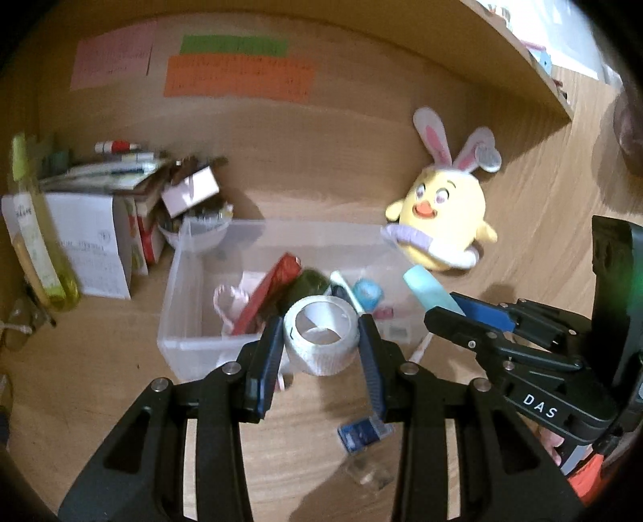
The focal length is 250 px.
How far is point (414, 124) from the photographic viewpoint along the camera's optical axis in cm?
36.2

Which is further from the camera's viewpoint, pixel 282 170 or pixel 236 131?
pixel 282 170

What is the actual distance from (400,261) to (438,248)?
0.078 meters

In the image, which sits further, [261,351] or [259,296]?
[259,296]

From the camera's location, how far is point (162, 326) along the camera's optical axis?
142 mm

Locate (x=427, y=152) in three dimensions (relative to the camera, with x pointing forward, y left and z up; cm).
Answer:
(40.8, -20.1, 20.5)

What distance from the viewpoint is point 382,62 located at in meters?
0.283

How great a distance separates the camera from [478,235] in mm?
328

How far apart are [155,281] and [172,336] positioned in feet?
0.527

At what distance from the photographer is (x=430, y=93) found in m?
0.330

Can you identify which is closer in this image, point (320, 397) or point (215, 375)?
point (215, 375)

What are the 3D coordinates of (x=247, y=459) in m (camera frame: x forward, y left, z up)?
(0.144, 0.059, -0.160)

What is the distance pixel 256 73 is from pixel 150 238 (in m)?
0.258

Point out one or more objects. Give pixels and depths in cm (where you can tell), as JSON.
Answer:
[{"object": "small blue packet", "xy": [364, 432], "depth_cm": 17.5}, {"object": "pen", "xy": [420, 349], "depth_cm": 26.8}, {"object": "clear bin", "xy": [173, 321]}, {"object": "yellow plush chick", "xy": [442, 217], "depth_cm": 33.9}, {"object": "white tape roll", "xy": [322, 339]}, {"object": "red packet", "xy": [269, 297], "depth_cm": 22.6}]

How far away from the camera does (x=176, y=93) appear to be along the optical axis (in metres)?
0.236

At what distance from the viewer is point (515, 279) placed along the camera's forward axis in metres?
0.320

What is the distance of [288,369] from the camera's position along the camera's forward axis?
0.210 metres

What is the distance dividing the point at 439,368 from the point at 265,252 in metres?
0.260
